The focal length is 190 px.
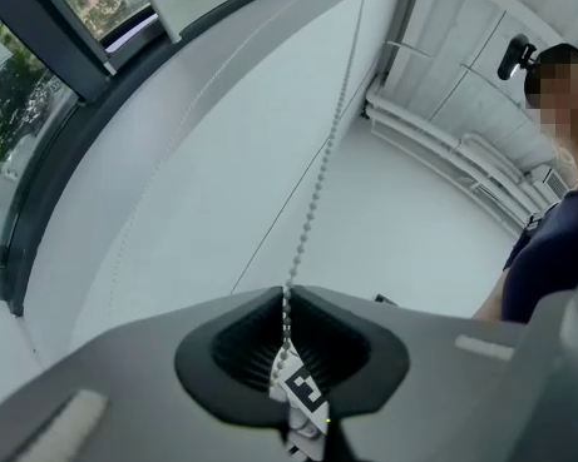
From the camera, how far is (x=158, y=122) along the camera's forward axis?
0.772 feet

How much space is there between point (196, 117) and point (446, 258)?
2.34 m

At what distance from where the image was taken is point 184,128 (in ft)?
0.75

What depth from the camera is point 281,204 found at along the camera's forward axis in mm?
988

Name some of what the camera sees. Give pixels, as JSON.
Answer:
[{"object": "chain", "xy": [321, 179]}]

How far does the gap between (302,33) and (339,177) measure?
1.61 meters

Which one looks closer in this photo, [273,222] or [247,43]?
[247,43]

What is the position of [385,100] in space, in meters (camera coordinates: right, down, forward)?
(0.899, -1.151, 1.353)

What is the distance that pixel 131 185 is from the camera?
0.23m

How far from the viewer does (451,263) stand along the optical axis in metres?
1.66

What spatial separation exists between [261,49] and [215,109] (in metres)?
0.15

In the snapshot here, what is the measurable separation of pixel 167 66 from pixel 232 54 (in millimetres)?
153

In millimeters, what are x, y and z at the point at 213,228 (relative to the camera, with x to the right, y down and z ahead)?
(-196, -3, 478)

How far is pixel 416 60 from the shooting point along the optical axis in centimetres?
104.1

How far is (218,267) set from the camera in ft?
2.31

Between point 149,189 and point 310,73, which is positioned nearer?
point 149,189

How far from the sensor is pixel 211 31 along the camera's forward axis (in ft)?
0.87

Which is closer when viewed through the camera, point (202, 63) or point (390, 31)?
point (202, 63)
